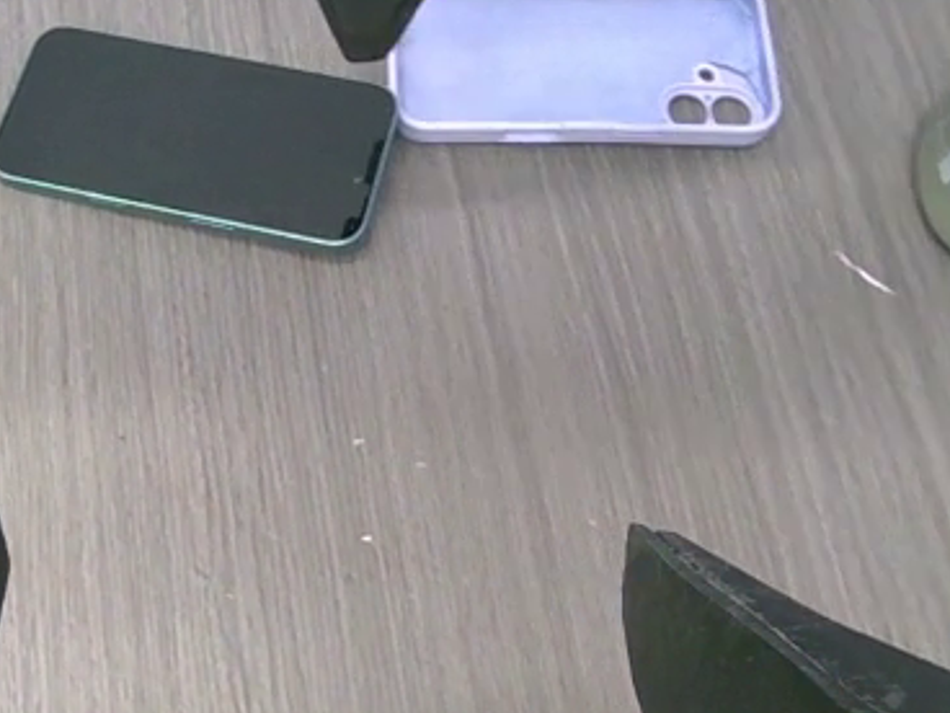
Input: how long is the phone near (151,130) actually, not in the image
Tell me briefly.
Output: 0.145 m.
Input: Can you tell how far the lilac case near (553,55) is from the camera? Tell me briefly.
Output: Somewhere near 0.443 m.
